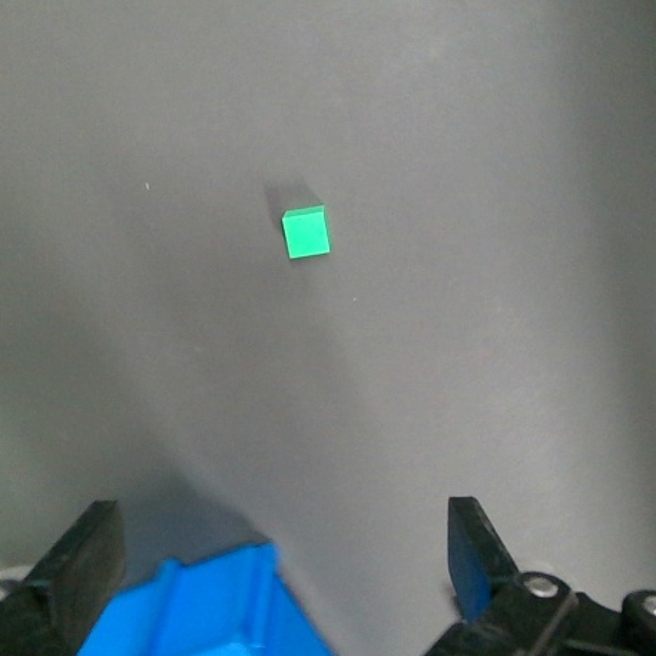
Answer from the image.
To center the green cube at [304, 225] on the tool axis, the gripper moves 5 millimeters to the left and 119 millimeters up.
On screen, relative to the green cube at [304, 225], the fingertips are lower.
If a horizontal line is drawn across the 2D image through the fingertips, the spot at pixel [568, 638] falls below it.
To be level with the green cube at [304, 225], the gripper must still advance 315 millimeters.
